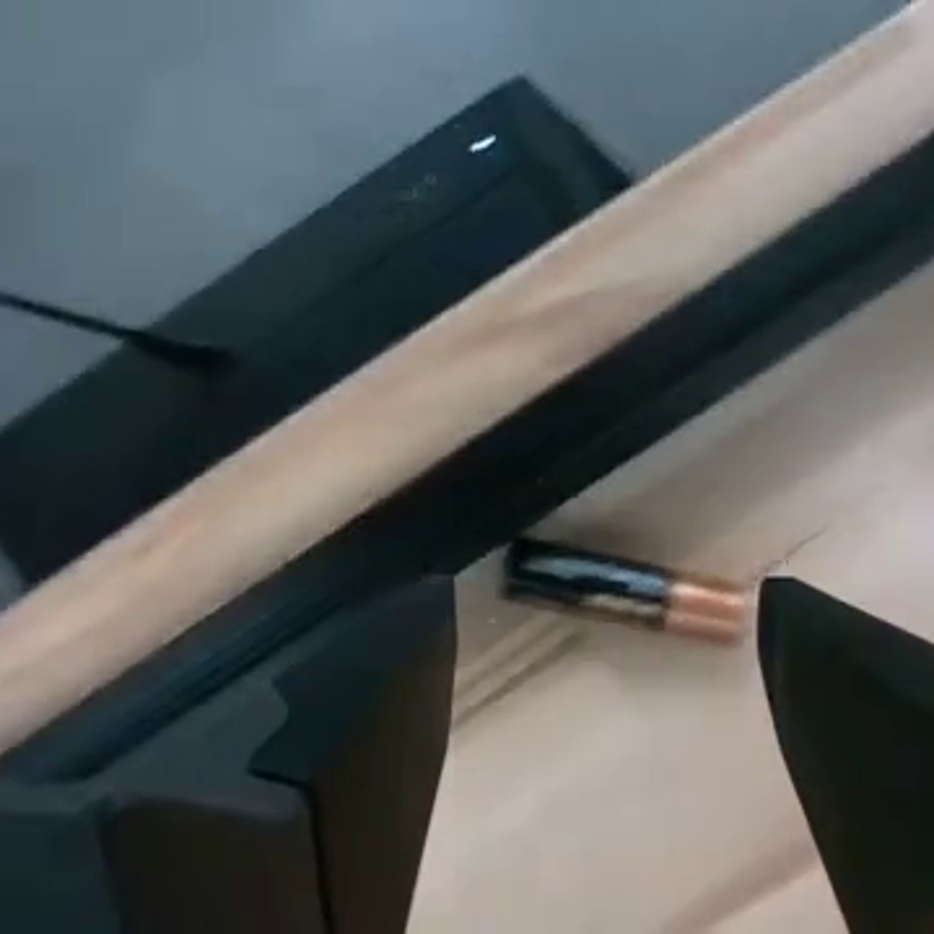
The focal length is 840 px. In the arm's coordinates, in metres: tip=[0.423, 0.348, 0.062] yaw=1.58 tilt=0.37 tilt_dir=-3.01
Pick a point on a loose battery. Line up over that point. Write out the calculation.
Loose battery: at (621, 595)
Spot straight below the gripper: (609, 575)
Error right in the picture ~ 0.002 m
Error up in the picture ~ -0.004 m
Picture right, in the arm's axes = (cos(yaw), sin(yaw)) = (cos(1.58), sin(1.58)) = (-0.009, 1.000)
Picture up, in the arm's axes = (-sin(yaw), cos(yaw)) = (-1.000, -0.009)
Move = error right * picture right + error up * picture up = 0.002 * (-0.009, 1.000) + (-0.004) * (-1.000, -0.009) = (0.004, 0.002) m
New position = tip + move = (0.423, 0.348) + (0.004, 0.002) = (0.427, 0.350) m
Length of the move = sqrt(0.004**2 + 0.002**2) = 0.004 m
Lined up already (within 0.02 m)? 0.004 < 0.02, so yes
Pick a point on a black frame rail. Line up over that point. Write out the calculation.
Black frame rail: at (748, 338)
Spot straight below the gripper: (609, 575)
Error right in the picture ~ 0.025 m
Error up in the picture ~ 0.045 m
Picture right, in the arm's axes = (cos(yaw), sin(yaw)) = (cos(1.58), sin(1.58)) = (-0.009, 1.000)
Picture up, in the arm's axes = (-sin(yaw), cos(yaw)) = (-1.000, -0.009)
Move = error right * picture right + error up * picture up = 0.025 * (-0.009, 1.000) + 0.045 * (-1.000, -0.009) = (-0.045, 0.025) m
New position = tip + move = (0.423, 0.348) + (-0.045, 0.025) = (0.378, 0.373) m
Length of the move = sqrt((-0.045)**2 + 0.025**2) = 0.051 m
Lined up already (within 0.02 m)? 0.051 >= 0.02, so no
